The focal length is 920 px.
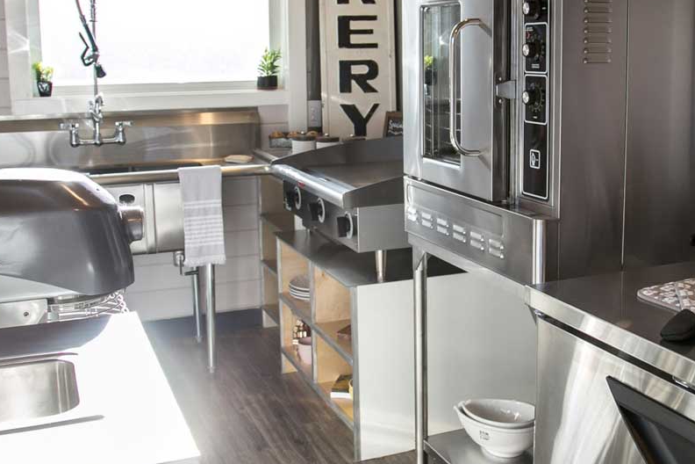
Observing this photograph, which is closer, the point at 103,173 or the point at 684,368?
the point at 684,368

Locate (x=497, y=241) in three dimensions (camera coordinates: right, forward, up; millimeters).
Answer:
(369, 2239, -23)

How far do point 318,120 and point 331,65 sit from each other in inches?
11.6

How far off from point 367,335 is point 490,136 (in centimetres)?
103

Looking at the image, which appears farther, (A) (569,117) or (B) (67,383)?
(A) (569,117)

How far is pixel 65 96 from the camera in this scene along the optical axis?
14.4 ft

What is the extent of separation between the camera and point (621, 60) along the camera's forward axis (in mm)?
2048

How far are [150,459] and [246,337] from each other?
335 cm

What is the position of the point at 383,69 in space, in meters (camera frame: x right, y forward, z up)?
(0.18, 4.60, 0.81)

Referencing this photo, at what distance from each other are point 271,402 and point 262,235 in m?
0.98

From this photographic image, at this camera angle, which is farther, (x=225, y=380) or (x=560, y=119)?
(x=225, y=380)

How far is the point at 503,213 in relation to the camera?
2.20m

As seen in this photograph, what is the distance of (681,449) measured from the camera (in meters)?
1.54

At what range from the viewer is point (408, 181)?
108 inches

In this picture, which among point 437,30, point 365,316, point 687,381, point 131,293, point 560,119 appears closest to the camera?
point 687,381

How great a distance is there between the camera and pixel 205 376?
4.06m

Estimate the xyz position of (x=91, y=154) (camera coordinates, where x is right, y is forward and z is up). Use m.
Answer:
(-1.18, 4.40, 0.36)

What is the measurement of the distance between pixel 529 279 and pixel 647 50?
60 centimetres

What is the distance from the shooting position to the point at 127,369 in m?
1.59

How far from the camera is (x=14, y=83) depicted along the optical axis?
4294mm

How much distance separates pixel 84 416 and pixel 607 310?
0.96 m

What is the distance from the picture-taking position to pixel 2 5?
4.26 m

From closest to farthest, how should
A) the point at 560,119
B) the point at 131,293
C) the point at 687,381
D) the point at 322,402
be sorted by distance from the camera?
the point at 687,381 → the point at 560,119 → the point at 322,402 → the point at 131,293
